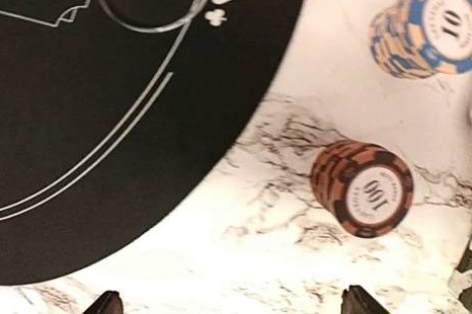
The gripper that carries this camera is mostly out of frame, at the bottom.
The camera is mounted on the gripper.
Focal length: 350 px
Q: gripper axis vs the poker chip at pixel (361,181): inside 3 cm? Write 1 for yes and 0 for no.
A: 0
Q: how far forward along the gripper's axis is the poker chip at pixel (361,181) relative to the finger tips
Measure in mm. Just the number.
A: 55
